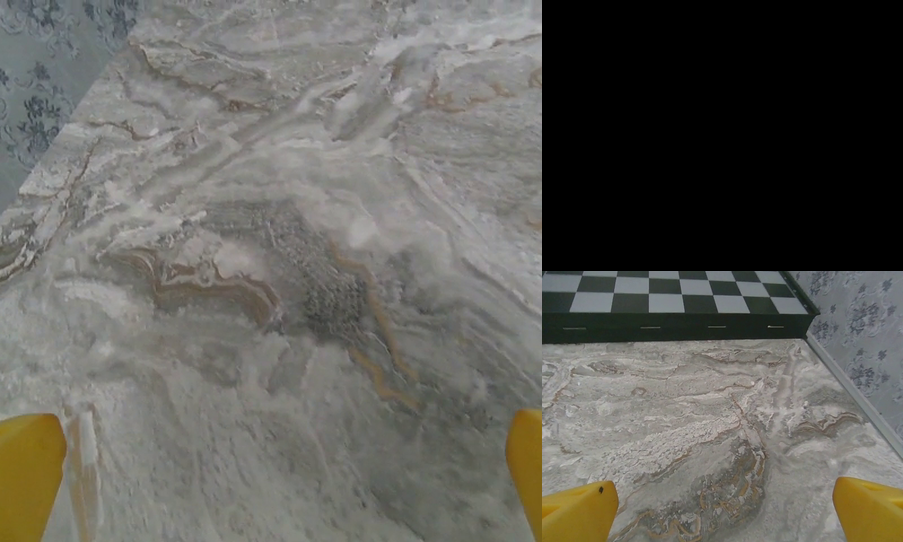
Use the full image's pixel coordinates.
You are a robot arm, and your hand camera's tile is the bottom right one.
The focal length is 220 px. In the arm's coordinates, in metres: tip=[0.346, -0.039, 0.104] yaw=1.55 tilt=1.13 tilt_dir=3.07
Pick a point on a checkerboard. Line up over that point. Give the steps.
Checkerboard: at (672, 293)
Going straight down, the gripper lands at: (713, 529)
Offset right in the image ≈ -0.058 m
Offset up in the image ≈ 0.251 m
Image right, in the arm's axes = (cos(yaw), sin(yaw)) = (cos(1.55), sin(1.55)) = (0.021, 1.000)
Image up, in the arm's axes = (-sin(yaw), cos(yaw)) = (-1.000, 0.021)
Move = offset right · image right + offset up · image up = -0.058 · (0.021, 1.000) + 0.251 · (-1.000, 0.021) = (-0.252, -0.053) m
Target = tip + move = (0.346, -0.039) + (-0.252, -0.053) = (0.094, -0.092) m
Distance to move = √((-0.252)² + (-0.053)²) = 0.258 m
Lined up before the move (within 0.02 m)? 0.258 ≥ 0.02, so no
